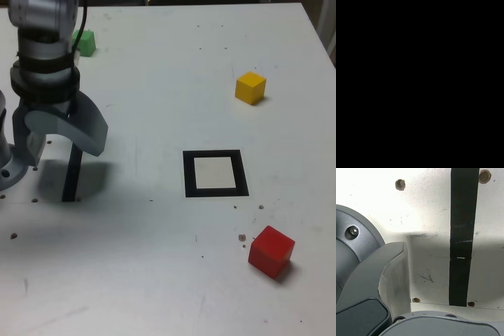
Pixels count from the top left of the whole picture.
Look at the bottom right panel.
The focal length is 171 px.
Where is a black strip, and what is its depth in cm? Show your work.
Position in the image: (462, 233)
Edges: (450, 232), (473, 234)
Apparent span = √((473 − 450)² + (234 − 232)²) = 23 px
Actual span ≈ 2.0 cm
Depth = focal length × actual span / apparent span = 171 × 2.0 / 23 = 14.9 cm
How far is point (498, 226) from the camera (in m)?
0.141
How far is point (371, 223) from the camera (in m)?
0.164
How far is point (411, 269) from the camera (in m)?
0.186
